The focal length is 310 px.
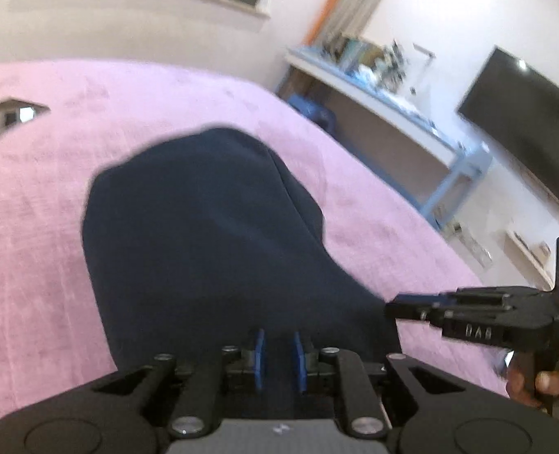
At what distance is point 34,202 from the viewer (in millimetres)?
285

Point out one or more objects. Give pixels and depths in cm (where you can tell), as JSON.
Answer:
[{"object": "large dark navy garment", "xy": [207, 242]}, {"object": "pink bedspread", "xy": [14, 233]}, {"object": "blue-framed desk", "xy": [408, 124], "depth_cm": 144.2}, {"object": "wall TV", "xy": [535, 131]}]

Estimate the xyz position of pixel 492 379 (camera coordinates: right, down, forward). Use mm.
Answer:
(352, 236, 363)

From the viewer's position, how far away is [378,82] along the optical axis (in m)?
1.931

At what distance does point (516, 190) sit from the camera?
144.7cm

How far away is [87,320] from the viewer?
21.9 centimetres

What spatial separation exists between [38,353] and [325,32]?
2546mm

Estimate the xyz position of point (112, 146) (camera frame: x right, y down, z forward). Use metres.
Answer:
(-0.273, -0.141, 0.442)

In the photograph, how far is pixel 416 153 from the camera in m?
1.939

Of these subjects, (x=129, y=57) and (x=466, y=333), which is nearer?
(x=466, y=333)

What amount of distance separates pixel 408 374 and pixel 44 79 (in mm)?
987

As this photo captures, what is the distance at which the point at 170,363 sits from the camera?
8.7 centimetres

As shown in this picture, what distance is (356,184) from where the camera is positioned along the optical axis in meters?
0.727

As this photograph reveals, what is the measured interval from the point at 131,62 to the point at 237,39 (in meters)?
1.137

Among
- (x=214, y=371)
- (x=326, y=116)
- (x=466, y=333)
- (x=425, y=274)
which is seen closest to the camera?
(x=214, y=371)

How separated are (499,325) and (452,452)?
186 mm

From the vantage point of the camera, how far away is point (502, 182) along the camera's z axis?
1517 millimetres

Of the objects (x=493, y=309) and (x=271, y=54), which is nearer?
(x=493, y=309)
